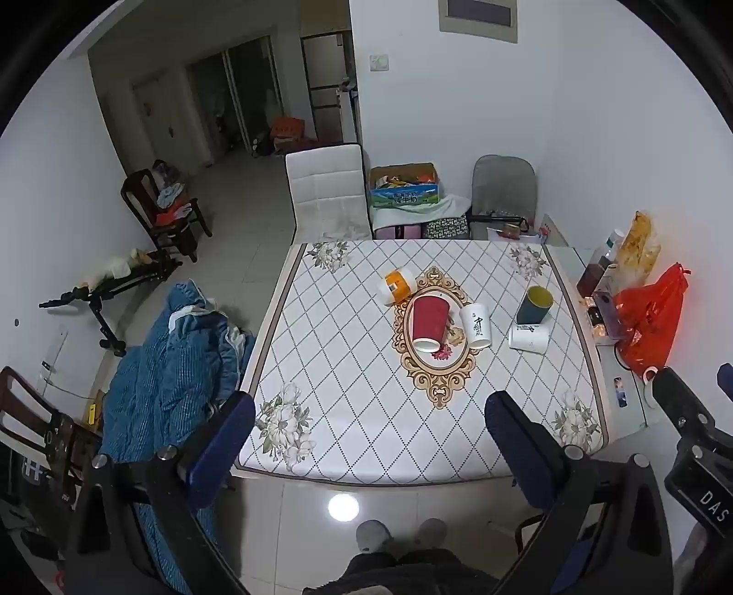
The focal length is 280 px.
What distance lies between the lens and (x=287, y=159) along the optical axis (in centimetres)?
128.4

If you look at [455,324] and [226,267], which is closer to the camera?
[455,324]

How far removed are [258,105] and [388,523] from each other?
5.149 metres

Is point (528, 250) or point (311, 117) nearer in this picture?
point (528, 250)

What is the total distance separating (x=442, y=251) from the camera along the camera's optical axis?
86.2cm

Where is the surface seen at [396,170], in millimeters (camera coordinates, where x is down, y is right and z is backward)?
(-791, 158, -1436)

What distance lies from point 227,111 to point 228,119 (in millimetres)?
154

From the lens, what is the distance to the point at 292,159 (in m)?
1.287

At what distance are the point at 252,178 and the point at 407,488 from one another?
12.511 ft

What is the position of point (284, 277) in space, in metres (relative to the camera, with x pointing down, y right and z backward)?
(-0.103, -0.262, -0.845)

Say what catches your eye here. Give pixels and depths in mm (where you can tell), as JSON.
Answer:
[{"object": "orange bag", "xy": [650, 315]}, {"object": "white cup", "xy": [528, 338], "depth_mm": 580}, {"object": "white chair", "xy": [328, 195], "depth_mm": 1434}, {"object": "red paper cup", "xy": [429, 322], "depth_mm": 615}, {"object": "patterned table", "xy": [347, 412], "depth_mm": 570}, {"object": "orange cup", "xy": [395, 285], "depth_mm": 697}]

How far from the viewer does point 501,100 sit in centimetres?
102.6

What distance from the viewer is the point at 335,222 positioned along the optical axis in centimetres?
152.6

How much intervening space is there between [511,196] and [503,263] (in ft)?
2.762

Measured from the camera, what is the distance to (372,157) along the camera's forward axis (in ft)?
4.642

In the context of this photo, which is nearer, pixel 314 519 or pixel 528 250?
pixel 528 250

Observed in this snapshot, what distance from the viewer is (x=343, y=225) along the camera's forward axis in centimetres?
151.7

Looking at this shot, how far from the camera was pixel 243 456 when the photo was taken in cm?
51.0
